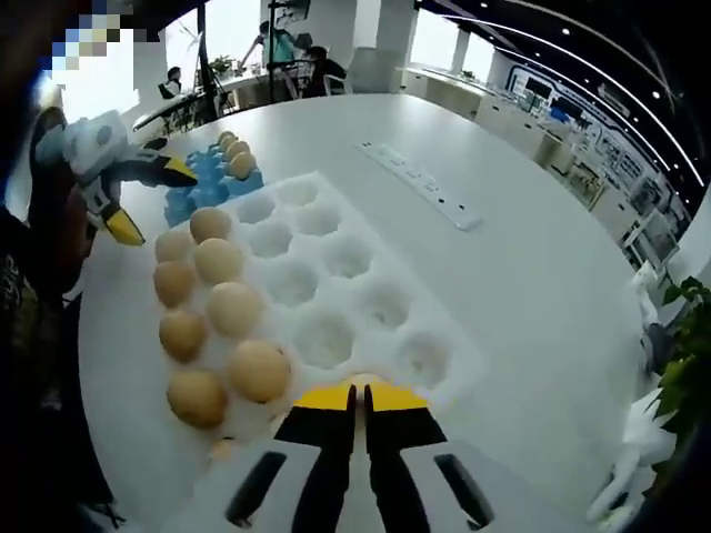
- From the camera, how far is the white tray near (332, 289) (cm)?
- About 18.5 centimetres.
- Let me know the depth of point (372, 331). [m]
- About 0.168 metres.
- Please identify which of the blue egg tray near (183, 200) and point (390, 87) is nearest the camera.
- The blue egg tray near (183, 200).
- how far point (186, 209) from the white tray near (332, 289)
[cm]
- About 23.3 centimetres.
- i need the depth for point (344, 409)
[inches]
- About 3.4 inches.
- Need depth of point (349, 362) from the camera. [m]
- About 0.152 metres.
